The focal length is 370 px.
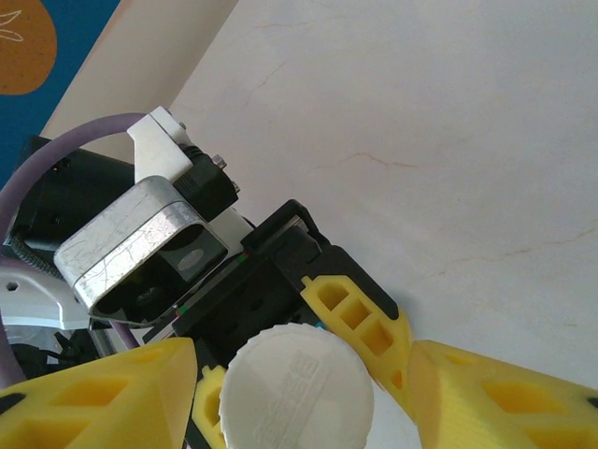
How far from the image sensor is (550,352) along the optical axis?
261mm

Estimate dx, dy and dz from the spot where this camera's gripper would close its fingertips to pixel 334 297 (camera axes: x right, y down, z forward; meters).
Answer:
(0.014, -0.003, 0.060)

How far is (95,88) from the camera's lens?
24.86 inches

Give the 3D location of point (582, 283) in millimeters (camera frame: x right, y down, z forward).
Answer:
(207, 43, 263)

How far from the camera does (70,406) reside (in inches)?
2.46

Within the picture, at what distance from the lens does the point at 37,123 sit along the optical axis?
60.1cm

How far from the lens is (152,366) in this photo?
0.075 metres

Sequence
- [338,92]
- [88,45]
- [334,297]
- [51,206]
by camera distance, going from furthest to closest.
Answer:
[88,45]
[338,92]
[51,206]
[334,297]

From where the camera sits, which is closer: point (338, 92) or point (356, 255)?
point (356, 255)

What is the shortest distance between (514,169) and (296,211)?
0.227 m

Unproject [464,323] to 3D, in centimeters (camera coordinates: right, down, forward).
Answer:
(13.6, 8.0, 29.7)

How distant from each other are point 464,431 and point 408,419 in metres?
0.270

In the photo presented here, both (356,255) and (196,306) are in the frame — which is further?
(356,255)

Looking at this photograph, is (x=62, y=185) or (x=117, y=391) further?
(x=62, y=185)

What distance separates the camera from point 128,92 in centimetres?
67.0

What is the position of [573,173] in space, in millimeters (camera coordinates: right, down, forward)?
(218, -40, 287)

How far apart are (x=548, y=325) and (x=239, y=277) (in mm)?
237

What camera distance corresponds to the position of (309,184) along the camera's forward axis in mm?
429

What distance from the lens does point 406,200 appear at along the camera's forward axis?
35.7 cm

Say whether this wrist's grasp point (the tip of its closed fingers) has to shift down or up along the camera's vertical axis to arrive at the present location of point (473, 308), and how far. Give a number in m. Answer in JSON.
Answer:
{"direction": "down", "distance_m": 0.034}

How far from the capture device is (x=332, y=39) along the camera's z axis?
485 mm

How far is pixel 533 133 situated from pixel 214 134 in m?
0.417

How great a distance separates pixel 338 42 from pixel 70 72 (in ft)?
1.454

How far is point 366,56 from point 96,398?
1.498 feet

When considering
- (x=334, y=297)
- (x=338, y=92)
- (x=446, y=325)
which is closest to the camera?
(x=334, y=297)

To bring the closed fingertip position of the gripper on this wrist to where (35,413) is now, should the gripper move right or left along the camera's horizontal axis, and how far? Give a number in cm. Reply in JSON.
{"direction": "left", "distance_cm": 4.4}

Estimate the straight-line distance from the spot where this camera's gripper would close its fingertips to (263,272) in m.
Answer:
0.079
